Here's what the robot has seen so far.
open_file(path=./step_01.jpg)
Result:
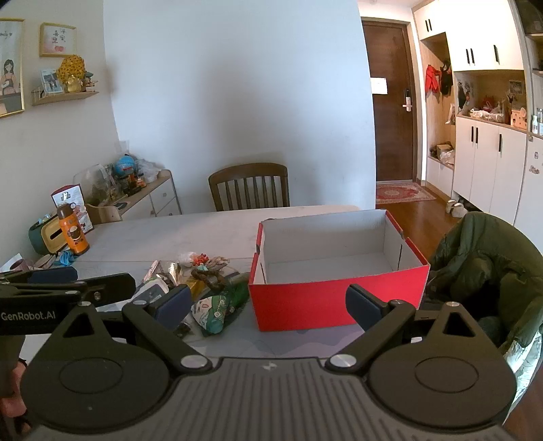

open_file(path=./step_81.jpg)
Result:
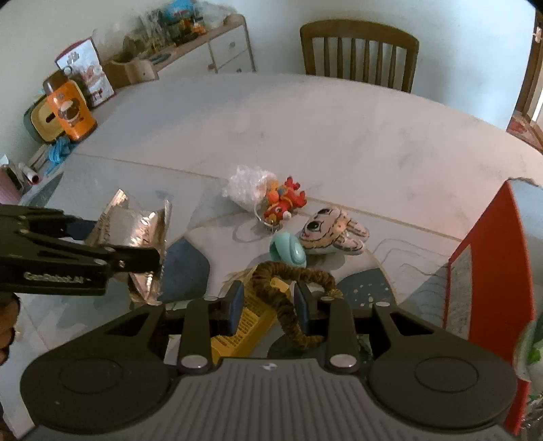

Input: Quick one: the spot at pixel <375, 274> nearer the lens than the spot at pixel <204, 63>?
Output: Yes
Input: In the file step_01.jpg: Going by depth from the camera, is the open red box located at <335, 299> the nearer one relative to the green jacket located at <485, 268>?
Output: Yes
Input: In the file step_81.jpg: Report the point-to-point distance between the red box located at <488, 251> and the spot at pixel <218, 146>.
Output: Close to 32.5 cm.
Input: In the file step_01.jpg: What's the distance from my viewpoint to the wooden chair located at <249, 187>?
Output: 145.5 cm.
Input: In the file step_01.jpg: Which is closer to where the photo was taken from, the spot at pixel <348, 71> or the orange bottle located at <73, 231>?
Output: The orange bottle located at <73, 231> is nearer.
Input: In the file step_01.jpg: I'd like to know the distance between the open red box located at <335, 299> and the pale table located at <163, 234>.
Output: Around 66.0 cm.
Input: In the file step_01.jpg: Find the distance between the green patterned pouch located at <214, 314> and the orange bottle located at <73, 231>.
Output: ~69.2 cm
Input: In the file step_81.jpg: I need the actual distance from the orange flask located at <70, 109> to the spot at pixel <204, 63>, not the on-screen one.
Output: 54.0 cm
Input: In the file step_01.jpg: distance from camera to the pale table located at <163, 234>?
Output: About 82.3 cm.
